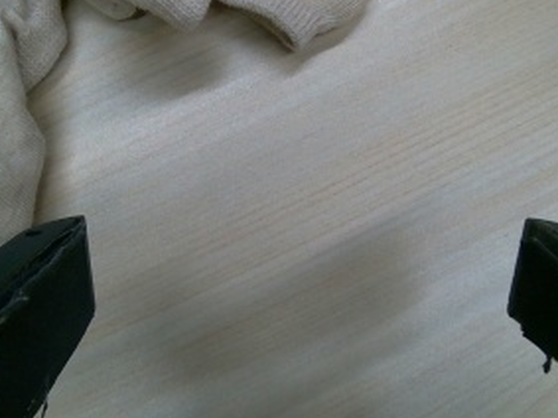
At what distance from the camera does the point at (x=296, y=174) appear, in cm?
12.4 centimeters
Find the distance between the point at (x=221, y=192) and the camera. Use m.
0.121 meters
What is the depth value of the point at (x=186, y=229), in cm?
12.0 centimeters
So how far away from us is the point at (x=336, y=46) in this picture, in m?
0.129 meters
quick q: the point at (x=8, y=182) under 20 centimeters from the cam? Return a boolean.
true
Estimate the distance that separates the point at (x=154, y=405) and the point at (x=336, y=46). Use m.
0.115 meters
